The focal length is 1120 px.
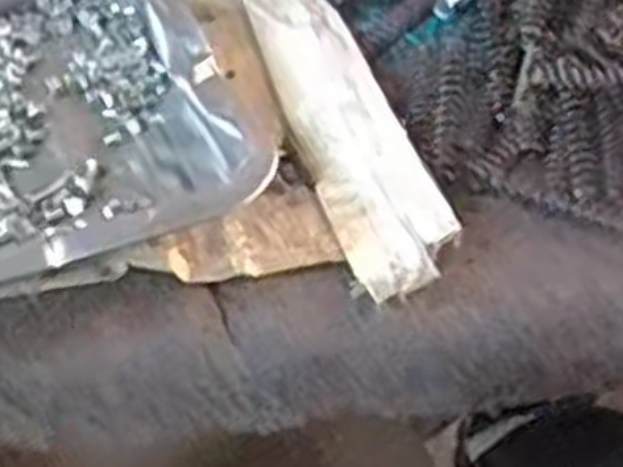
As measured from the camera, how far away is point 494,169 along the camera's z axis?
476 millimetres

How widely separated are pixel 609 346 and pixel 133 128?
0.21 metres

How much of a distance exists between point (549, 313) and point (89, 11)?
246 mm

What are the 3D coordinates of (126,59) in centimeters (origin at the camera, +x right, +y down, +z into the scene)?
(-8.2, -7.7, 49.3)

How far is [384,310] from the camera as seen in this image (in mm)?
425

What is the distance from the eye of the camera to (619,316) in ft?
1.44

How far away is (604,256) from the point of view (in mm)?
454

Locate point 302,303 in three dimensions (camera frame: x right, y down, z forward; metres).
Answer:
(-0.004, 0.027, 0.426)

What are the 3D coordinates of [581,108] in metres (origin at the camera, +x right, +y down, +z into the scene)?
(0.116, -0.055, 0.501)

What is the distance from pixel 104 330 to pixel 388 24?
8.72 inches

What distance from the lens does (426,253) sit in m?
0.43

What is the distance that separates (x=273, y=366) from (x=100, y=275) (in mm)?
74

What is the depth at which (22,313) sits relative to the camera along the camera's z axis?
1.357ft

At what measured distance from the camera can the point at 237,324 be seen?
0.42m

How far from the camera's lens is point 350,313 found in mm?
424

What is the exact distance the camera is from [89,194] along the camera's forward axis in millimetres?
441
